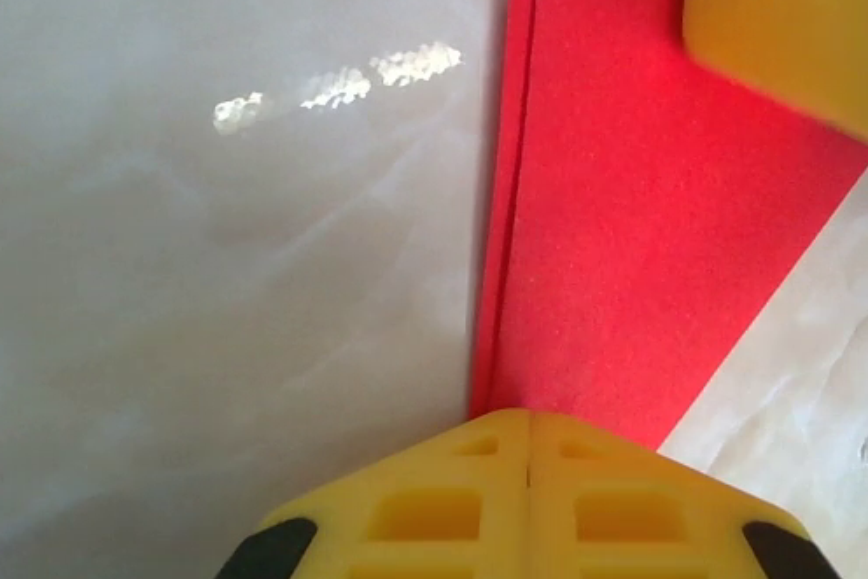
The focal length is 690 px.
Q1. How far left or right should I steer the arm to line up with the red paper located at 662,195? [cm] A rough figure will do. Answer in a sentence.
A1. The TCP must translate sideways to align with the red paper located at 662,195, by 2 cm to the right.

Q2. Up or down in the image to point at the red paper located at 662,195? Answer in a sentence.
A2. For the fingers to point right at the red paper located at 662,195, the wrist-cam view says move up.

